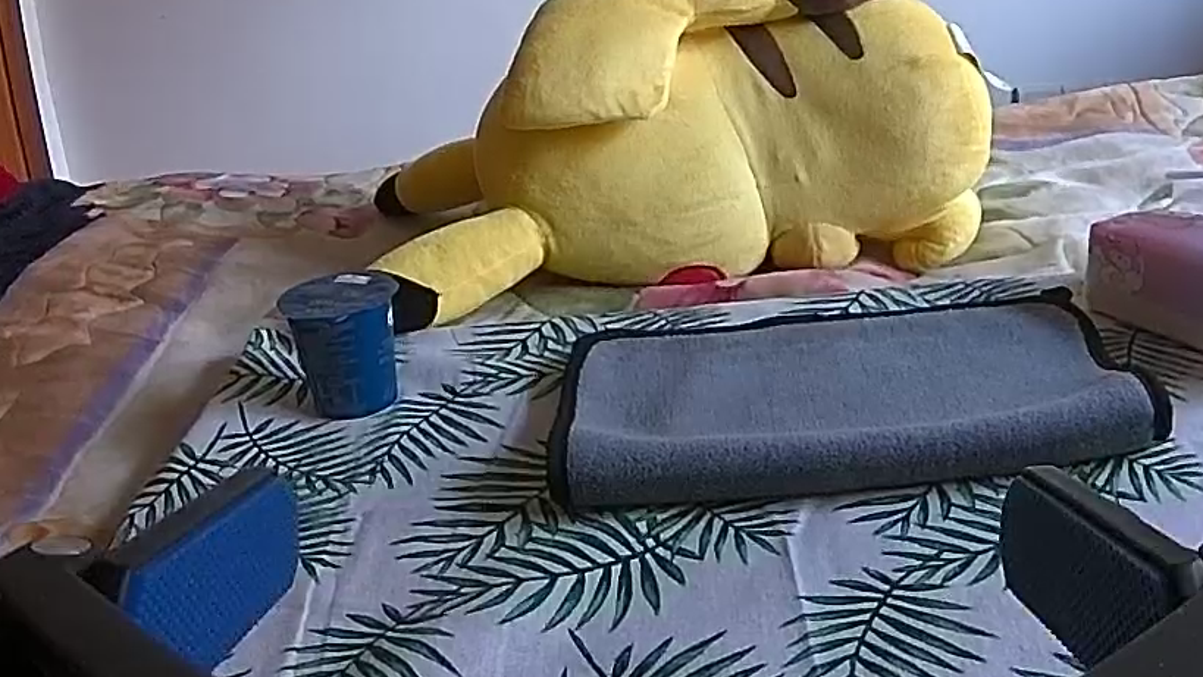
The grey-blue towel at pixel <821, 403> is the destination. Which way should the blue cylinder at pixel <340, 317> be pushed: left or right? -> Right.
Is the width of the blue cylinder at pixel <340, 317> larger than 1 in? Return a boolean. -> True
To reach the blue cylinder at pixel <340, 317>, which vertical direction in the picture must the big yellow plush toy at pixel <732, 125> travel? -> Down.
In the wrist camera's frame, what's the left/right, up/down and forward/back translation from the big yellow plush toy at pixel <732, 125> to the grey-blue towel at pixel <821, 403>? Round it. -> Right: 1 in; down: 6 in; back: 9 in.
